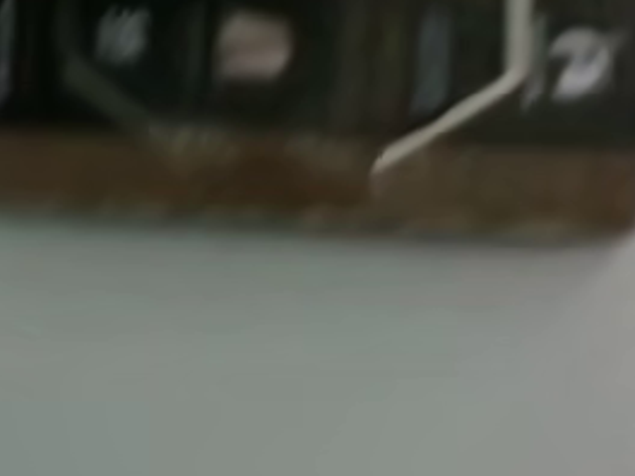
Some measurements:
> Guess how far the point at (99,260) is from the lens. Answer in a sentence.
That's 0.356m.
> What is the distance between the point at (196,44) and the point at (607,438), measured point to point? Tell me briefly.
~0.127m
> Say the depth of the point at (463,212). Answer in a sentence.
It's about 0.319m away.
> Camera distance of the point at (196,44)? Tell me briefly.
Estimated at 0.324m.
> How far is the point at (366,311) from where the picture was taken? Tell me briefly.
0.346m or so.
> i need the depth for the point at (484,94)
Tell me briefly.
0.316m from the camera.
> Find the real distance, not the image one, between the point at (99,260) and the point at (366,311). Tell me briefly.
About 0.067m, straight-line.
